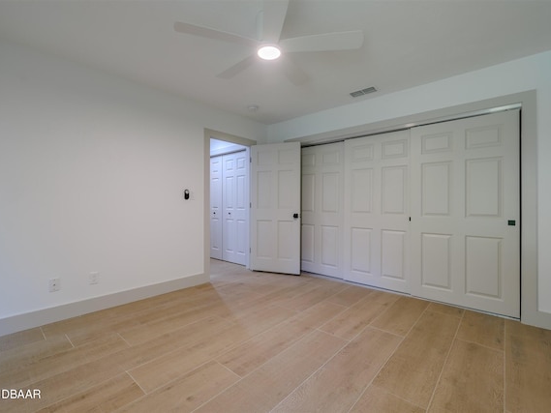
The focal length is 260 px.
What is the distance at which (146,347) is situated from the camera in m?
2.07

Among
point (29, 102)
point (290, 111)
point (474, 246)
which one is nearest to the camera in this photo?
point (29, 102)

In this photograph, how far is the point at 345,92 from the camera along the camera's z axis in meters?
3.32

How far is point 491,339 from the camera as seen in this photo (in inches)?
87.7

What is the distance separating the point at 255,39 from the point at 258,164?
245cm

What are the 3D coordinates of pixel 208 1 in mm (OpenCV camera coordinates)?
(-468, -1435, 1820)

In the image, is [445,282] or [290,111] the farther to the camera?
[290,111]

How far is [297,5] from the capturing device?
1831mm

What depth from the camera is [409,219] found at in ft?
10.8

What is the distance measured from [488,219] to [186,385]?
3156 millimetres

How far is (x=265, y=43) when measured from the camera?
73.9 inches

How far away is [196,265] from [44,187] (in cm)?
191

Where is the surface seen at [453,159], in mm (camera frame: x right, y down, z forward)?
(1985, -530, 2941)

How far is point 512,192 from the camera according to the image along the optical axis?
2.62 metres

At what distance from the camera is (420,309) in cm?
285

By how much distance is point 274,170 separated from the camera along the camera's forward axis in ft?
14.1

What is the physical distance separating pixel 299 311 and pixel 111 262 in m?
2.13

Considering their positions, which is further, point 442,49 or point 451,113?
point 451,113

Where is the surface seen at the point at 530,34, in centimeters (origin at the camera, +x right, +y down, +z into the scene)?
(212, -144, 220)

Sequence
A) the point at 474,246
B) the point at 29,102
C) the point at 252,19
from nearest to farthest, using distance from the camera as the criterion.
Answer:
1. the point at 252,19
2. the point at 29,102
3. the point at 474,246

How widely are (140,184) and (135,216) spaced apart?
39 centimetres

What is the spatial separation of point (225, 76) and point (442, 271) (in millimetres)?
3121
